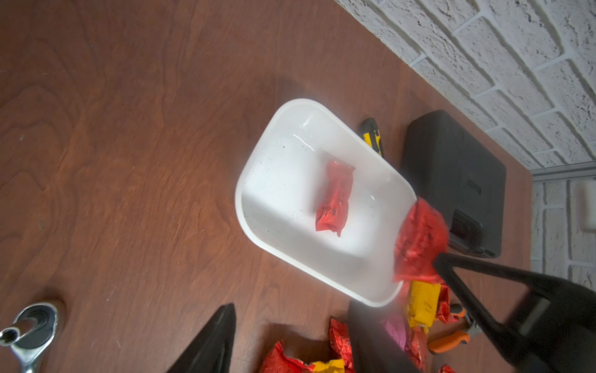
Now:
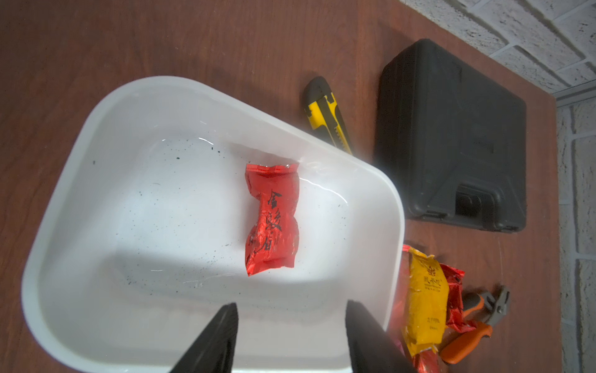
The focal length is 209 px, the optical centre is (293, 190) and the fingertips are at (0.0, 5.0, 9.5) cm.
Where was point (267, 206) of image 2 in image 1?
[339, 186]
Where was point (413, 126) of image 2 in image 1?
[430, 162]
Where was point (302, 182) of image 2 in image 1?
[353, 182]
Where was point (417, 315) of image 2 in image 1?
[417, 297]
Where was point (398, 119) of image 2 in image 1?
[420, 156]
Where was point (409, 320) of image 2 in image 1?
[411, 300]
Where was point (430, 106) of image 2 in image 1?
[442, 153]
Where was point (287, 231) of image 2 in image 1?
[343, 209]
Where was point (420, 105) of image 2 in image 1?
[436, 150]
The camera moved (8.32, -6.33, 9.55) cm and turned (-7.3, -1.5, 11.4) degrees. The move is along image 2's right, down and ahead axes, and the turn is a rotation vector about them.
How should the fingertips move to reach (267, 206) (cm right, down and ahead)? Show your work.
Same point in image 1: (339, 186)
Lens distortion: small
Corrected for the turn = (339, 186) rotated by (7.3, 1.5, -11.4) degrees = (341, 149)
Parallax in x = 341 - 267 = 74 px
Pixels from centre = 341 - 293 = 48 px
Depth = (focal length * move right - pixels from centre * move ahead) / parallax = (209 * 8.32 - 48 * 9.55) / 74 = (1738.88 - 458.4) / 74 = 1280.48 / 74 = 17.3 cm
Right of the camera = (x - centre x) * depth / focal length = (267 - 293) * 17.3 / 209 = -2.2 cm
Down from the camera = (y - centre y) * depth / focal length = (206 - 190) * 17.3 / 209 = 1.3 cm
From the fingertips = (right, down, depth) - fingertips = (-2.2, 1.3, 17.3) - (0.0, 5.0, 9.5) = (-2.2, -3.7, 7.8) cm
If I closed now, would that point be between the fingertips? no
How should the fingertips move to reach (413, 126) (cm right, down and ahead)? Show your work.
Same point in image 1: (430, 162)
Lens distortion: small, but non-square pixels can throw off triangulation
Estimated depth ~ 22.2 cm
Right of the camera ~ 12.7 cm
Down from the camera ~ -6.4 cm
From the fingertips = (right, down, depth) - fingertips = (12.7, -6.4, 22.2) - (0.0, 5.0, 9.5) = (12.7, -11.4, 12.7) cm
If I closed now, would that point be between the fingertips? no
